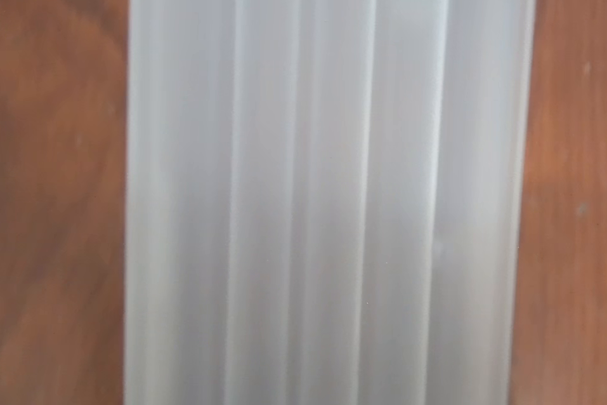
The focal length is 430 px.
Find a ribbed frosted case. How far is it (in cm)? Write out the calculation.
Pixel: (330, 199)
Edges: (127, 234), (515, 241)
Apparent size = sqrt((515 - 127)**2 + (241 - 234)**2) = 388 px
True size ~ 9.0 cm
Distance = focal length * true size / apparent size = 430 * 9.0 / 388 = 10.0 cm
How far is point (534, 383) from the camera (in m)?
0.11
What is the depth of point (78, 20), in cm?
9.1
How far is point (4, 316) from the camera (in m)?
0.09
